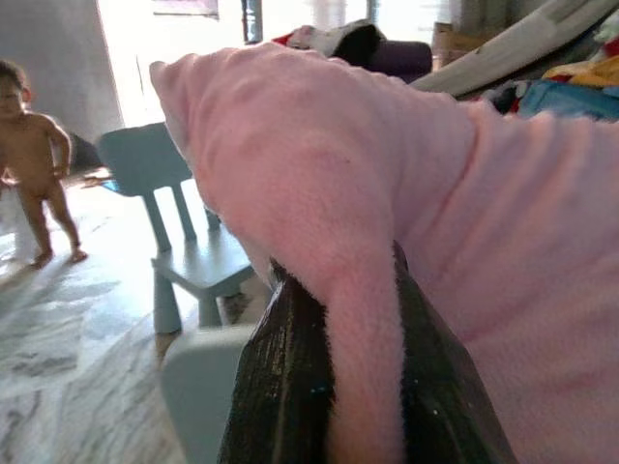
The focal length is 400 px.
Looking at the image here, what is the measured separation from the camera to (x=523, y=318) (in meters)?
0.097

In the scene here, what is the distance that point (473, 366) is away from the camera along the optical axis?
2.52 inches

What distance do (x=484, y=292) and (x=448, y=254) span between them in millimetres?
13

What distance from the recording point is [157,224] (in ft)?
3.714

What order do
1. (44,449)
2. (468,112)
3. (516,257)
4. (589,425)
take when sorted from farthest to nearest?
(44,449)
(468,112)
(516,257)
(589,425)

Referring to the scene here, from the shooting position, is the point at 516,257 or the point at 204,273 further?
the point at 204,273

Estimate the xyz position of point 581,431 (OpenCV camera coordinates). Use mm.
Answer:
(56, 42, 83)

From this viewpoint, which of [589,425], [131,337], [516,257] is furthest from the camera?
[131,337]

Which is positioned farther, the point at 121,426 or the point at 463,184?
the point at 121,426

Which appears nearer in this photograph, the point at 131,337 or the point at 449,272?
the point at 449,272

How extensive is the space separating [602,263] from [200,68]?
0.442 feet

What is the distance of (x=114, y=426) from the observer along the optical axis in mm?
968

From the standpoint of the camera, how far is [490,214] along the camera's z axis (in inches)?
4.38

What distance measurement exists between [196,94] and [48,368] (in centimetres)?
130.8

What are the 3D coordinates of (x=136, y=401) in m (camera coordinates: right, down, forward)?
(-0.467, 0.449, 1.032)

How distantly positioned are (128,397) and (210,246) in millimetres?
456

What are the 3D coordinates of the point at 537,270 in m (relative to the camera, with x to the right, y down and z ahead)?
(0.057, 0.010, 0.102)

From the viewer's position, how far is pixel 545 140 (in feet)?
0.401

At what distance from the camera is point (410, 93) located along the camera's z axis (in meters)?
0.126

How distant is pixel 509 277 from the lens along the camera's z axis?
0.102 metres

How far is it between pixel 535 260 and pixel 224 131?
0.087m

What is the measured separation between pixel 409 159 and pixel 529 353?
5.7 centimetres

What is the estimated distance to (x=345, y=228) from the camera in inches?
2.44
